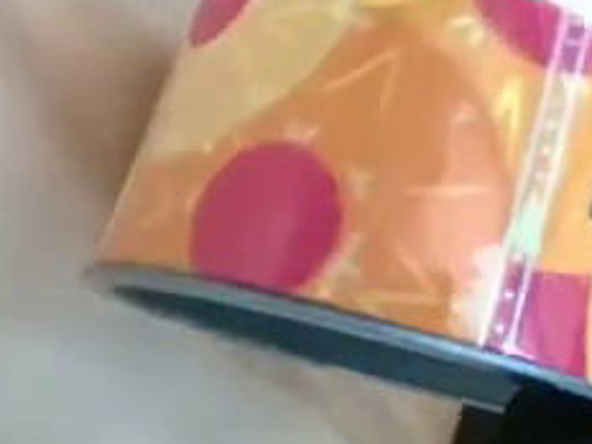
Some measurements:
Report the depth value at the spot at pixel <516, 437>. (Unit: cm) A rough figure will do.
~7 cm
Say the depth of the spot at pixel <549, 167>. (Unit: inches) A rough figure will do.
~3 in
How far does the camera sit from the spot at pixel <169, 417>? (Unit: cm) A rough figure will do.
~12 cm
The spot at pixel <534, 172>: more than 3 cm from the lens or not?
yes
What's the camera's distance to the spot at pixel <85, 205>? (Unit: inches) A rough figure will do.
~4 in
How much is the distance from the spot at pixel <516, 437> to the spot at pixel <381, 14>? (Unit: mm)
~39 mm
